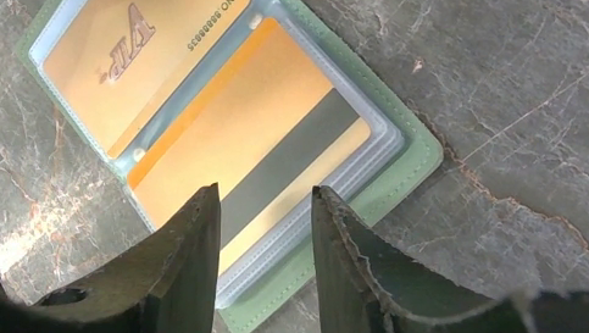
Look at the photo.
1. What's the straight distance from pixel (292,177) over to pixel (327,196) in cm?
~4.0 cm
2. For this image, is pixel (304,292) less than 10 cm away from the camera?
No
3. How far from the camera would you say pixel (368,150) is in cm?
~16.2 cm
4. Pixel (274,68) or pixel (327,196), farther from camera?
Pixel (274,68)
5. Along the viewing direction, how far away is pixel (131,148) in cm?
~20.1 cm
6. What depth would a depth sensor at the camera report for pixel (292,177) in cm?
~17.2 cm
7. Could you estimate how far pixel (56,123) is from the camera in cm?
~22.8 cm
